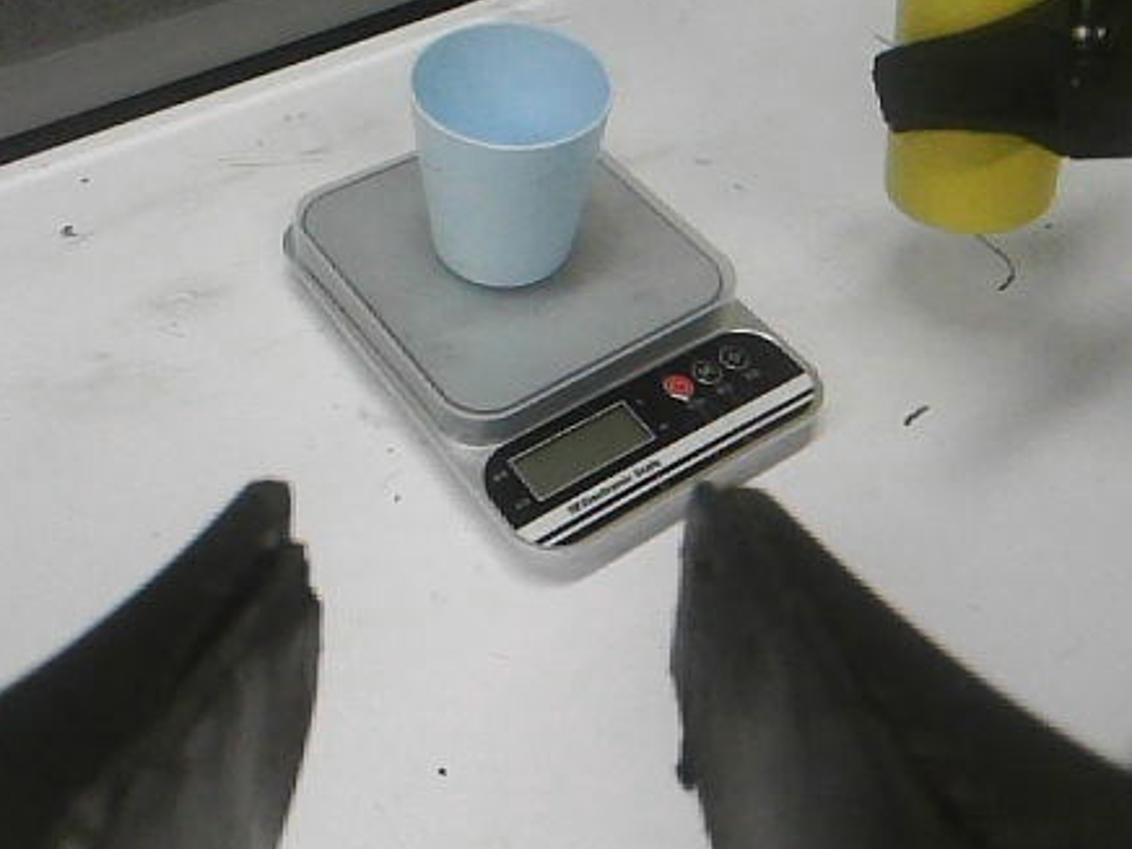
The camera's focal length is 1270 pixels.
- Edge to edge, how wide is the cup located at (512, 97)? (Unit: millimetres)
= 64
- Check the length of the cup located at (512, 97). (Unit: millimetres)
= 101
